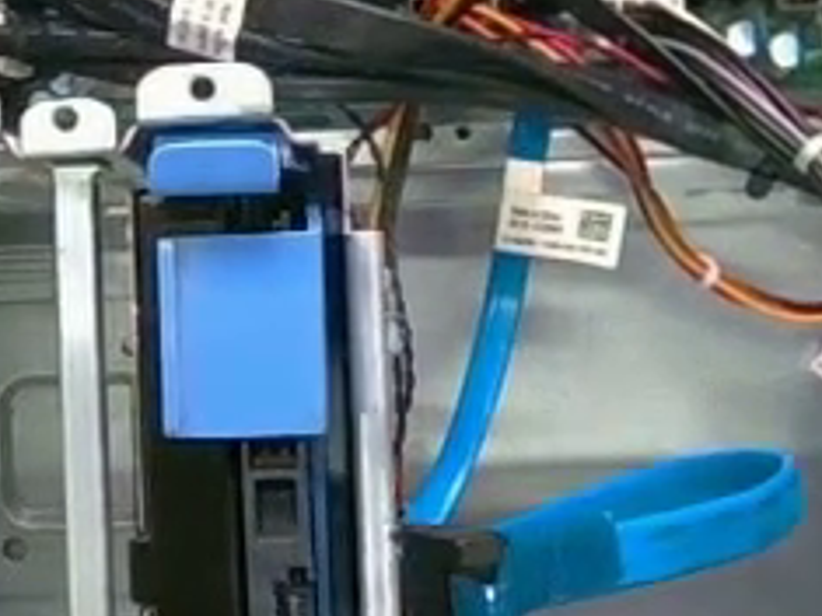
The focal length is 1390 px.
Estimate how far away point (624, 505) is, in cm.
20.9
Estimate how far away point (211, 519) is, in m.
0.18
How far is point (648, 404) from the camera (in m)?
0.33
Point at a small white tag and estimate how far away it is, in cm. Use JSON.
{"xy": [571, 229], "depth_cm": 27.4}
